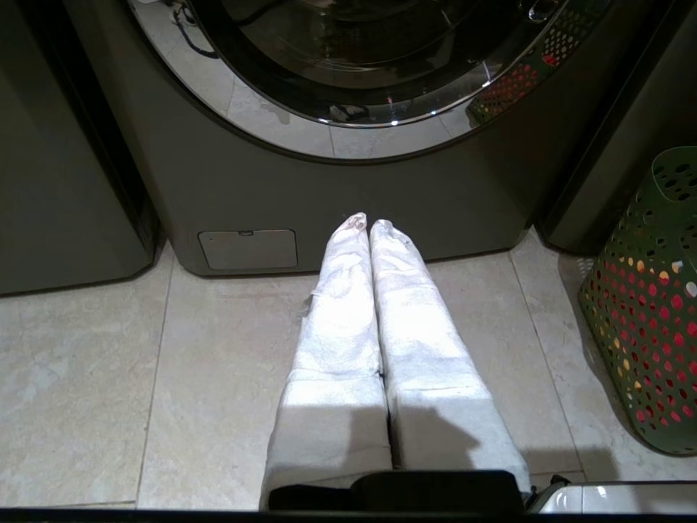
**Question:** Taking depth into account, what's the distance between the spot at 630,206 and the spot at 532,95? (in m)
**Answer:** 0.224 m

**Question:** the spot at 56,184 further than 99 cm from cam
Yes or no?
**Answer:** no

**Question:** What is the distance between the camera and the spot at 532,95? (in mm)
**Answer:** 630 mm

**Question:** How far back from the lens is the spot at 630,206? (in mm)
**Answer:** 693 mm

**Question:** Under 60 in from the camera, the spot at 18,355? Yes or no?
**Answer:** yes

